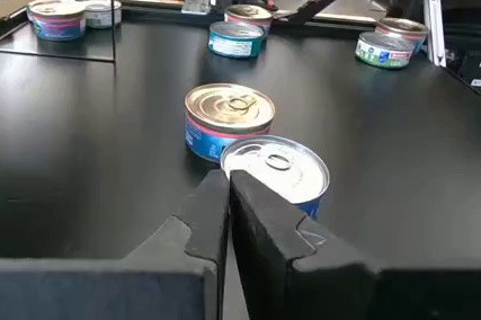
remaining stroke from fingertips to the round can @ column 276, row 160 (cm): 17
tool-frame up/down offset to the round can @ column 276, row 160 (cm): down 8
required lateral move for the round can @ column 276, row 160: right
